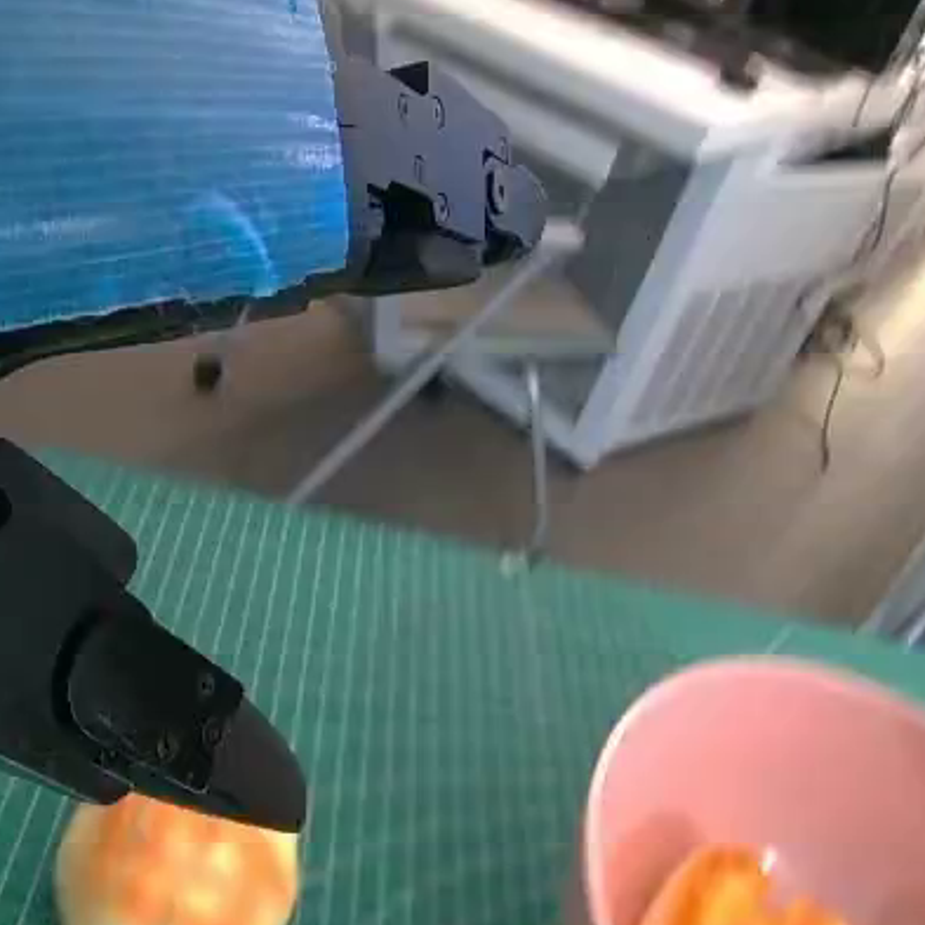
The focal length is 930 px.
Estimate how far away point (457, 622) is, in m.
0.448
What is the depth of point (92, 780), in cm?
8.9
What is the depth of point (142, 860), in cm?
26.4
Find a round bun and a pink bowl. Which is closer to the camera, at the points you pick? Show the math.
Round bun: at (177, 900), depth ≈ 25.9 cm
Pink bowl: at (834, 808), depth ≈ 33.0 cm
Compare the depths: 25.9 < 33.0
Answer: round bun
